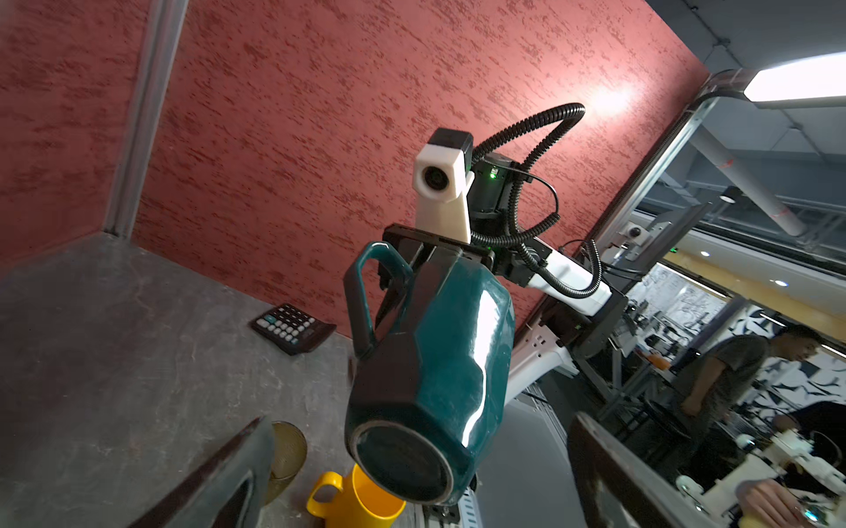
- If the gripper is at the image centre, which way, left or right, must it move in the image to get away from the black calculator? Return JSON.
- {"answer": "right"}
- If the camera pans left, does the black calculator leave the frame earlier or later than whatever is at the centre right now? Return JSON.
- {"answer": "later"}
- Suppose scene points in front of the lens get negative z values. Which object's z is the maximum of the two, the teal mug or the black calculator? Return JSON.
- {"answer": "the teal mug"}
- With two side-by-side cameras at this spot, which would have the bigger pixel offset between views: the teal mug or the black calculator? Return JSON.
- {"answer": "the teal mug"}
